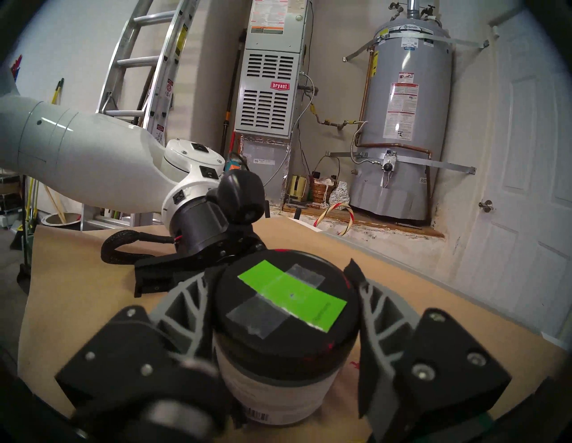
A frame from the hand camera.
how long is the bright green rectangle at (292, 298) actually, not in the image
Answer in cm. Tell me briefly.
The object referred to as the bright green rectangle at (292, 298) is roughly 4.7 cm long.
